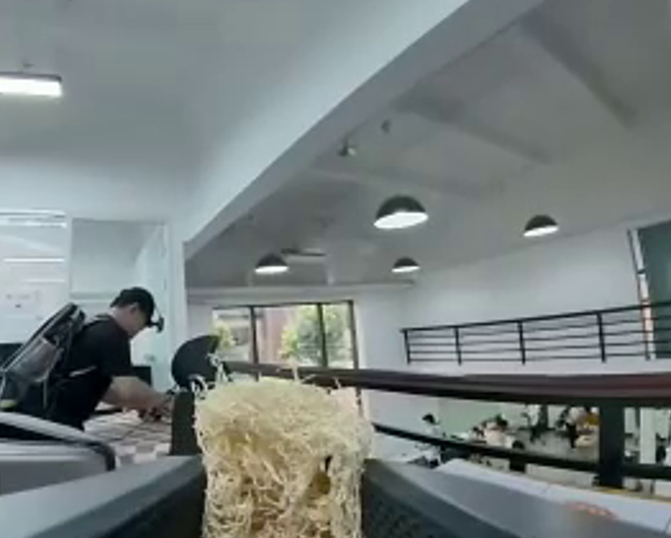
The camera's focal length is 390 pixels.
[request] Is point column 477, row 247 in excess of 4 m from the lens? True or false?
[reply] True
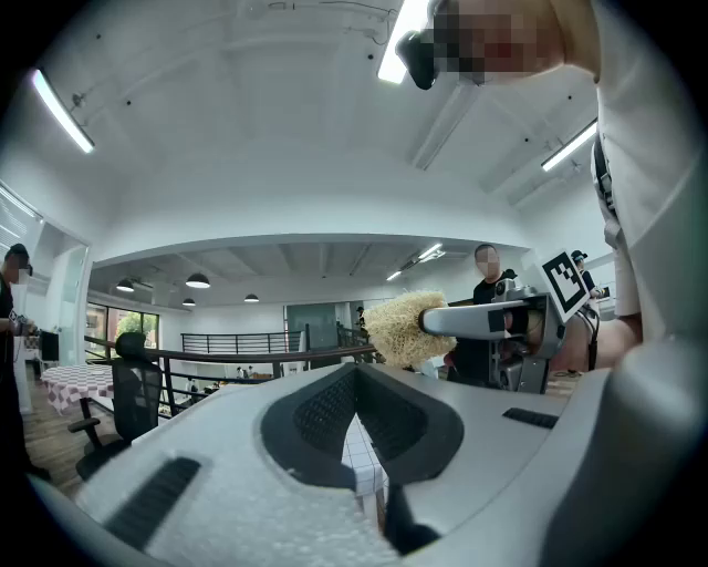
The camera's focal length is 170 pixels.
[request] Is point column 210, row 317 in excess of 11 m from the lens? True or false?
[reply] False
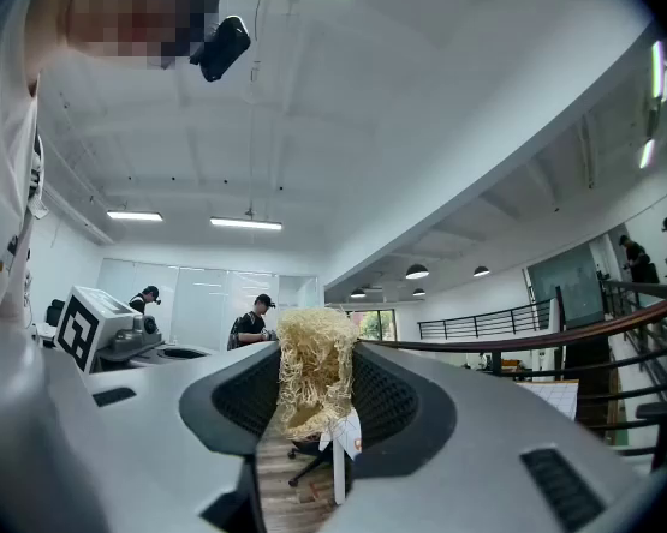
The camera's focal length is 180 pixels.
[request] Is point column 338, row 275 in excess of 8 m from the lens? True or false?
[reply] False
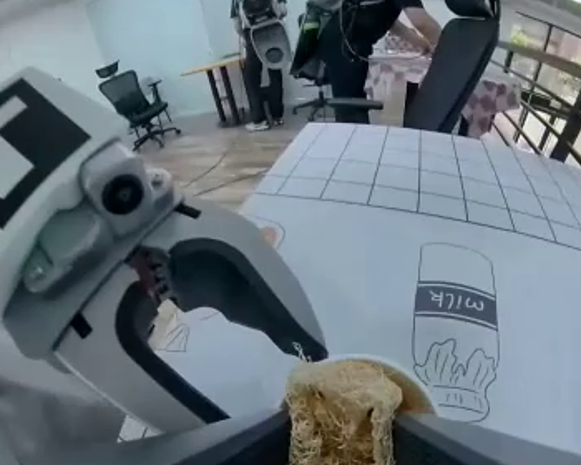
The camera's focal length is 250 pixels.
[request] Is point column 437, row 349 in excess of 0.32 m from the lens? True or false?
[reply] False
